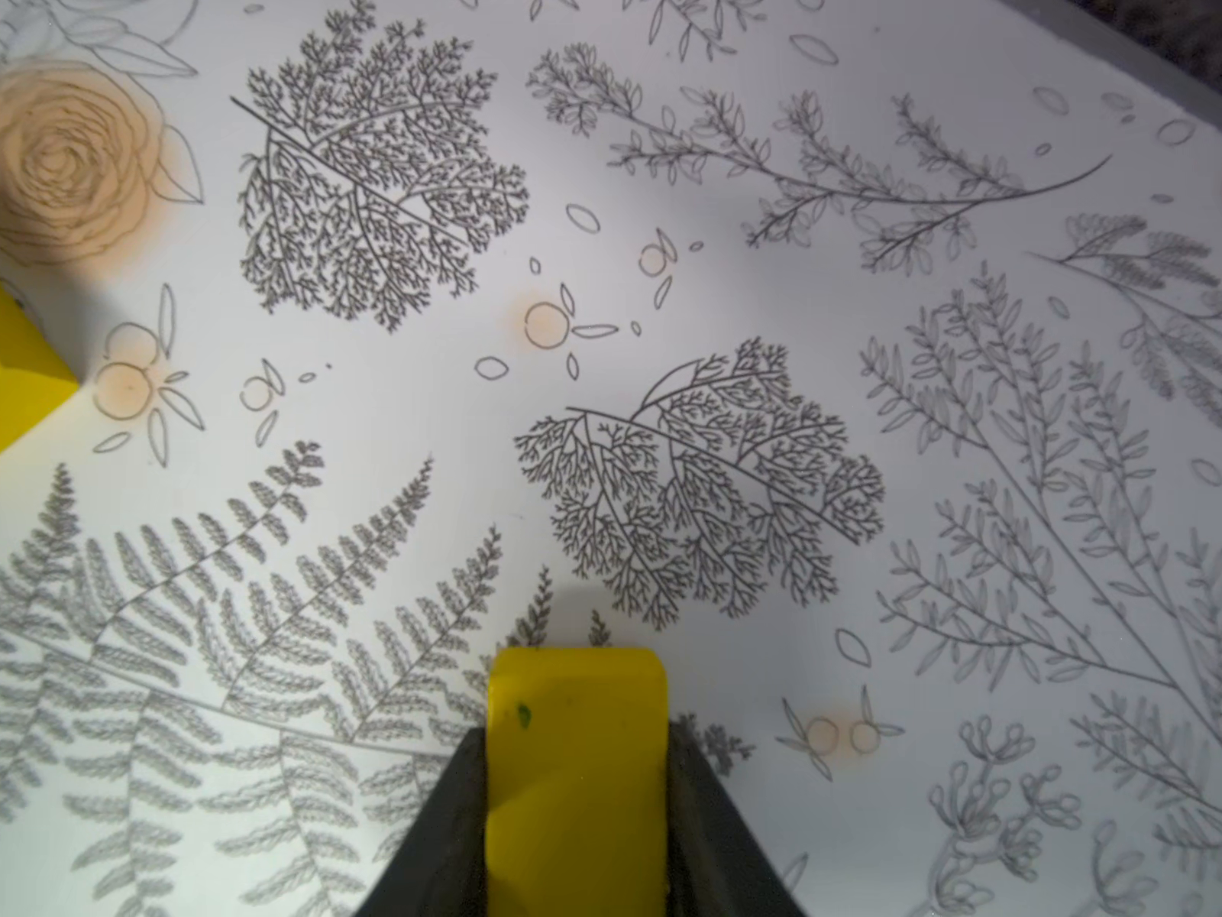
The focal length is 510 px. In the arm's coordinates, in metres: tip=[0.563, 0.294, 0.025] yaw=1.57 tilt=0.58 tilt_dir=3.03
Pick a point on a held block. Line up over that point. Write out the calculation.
Held block: pixel (574, 809)
Spot straight below the gripper: (573, 755)
Gap right in the image ≈ -0.001 m
Gap up in the image ≈ -0.001 m
Image right, in the arm's axes = (cos(yaw), sin(yaw)) = (cos(1.57), sin(1.57)) = (0.001, 1.000)
Image up, in the arm's axes = (-sin(yaw), cos(yaw)) = (-1.000, 0.001)
Move = gap right × image right + gap up × image up = -0.001 × (0.001, 1.000) + (-0.001) × (-1.000, 0.001) = (0.001, -0.001) m
Target = tip + move = (0.563, 0.294) + (0.001, -0.001) = (0.564, 0.293) m
Length of the move = √(0.001² + (-0.001)²) = 0.001 m
Lined up before the move (within 0.02 m)? 0.001 < 0.02, so yes
